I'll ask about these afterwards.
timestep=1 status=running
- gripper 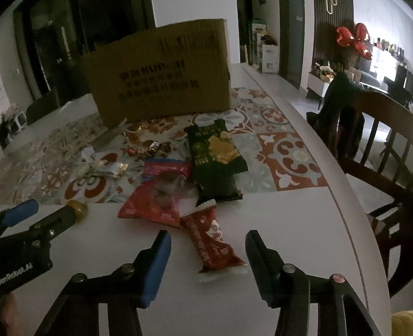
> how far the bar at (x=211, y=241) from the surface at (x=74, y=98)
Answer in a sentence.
The estimated distance from the surface at (x=74, y=98) to the bar at (x=211, y=241) is 206.9 centimeters.
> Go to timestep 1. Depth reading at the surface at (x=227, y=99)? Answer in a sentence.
The range from the camera to the surface at (x=227, y=99) is 26.3 centimeters.
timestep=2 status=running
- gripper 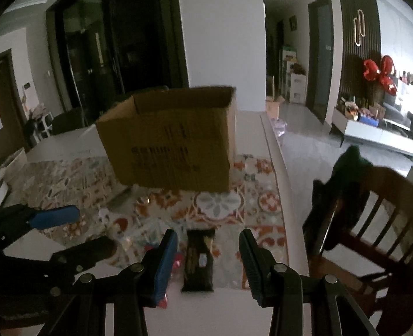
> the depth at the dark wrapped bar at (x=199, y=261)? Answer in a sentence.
The distance from the camera to the dark wrapped bar at (x=199, y=261) is 20.4 centimeters.
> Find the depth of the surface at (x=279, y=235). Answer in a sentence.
The depth of the surface at (x=279, y=235) is 23.3 centimeters.
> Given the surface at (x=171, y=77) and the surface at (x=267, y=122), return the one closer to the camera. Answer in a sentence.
Between the surface at (x=171, y=77) and the surface at (x=267, y=122), the one that comes first in depth is the surface at (x=267, y=122).
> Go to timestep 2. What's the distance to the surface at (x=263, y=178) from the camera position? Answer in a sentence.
Relative to the camera, the surface at (x=263, y=178) sits at a depth of 33.3 centimeters.
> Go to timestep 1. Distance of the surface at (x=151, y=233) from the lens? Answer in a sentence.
From the look of it, the surface at (x=151, y=233) is 14.3 centimeters from the camera.
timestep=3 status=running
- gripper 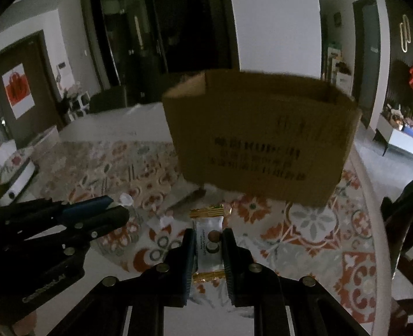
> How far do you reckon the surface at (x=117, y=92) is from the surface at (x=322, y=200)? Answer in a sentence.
The Euclidean distance from the surface at (x=117, y=92) to the surface at (x=322, y=200) measures 97.1 centimeters.
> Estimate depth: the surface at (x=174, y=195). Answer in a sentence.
The distance between the camera and the surface at (x=174, y=195) comes out to 28.4 centimeters.
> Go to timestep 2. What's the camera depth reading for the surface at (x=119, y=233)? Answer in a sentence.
The camera is separated from the surface at (x=119, y=233) by 25.0 centimeters.
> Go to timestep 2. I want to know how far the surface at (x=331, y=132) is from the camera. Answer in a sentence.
The surface at (x=331, y=132) sits 197.5 centimeters from the camera.
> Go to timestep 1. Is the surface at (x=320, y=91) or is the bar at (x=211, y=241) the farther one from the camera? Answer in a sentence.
Looking at the surface at (x=320, y=91) and the bar at (x=211, y=241), the one further back is the surface at (x=320, y=91).
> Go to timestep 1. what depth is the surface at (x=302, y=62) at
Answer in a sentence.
The distance between the lens and the surface at (x=302, y=62) is 200.2 centimeters.
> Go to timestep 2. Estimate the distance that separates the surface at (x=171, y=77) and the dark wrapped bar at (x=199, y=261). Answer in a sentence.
The dark wrapped bar at (x=199, y=261) lies at a distance from the surface at (x=171, y=77) of about 150.3 centimeters.
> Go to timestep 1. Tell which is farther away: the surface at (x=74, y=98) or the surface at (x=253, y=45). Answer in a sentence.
Comparing the surface at (x=253, y=45) and the surface at (x=74, y=98), the more distant object is the surface at (x=253, y=45).
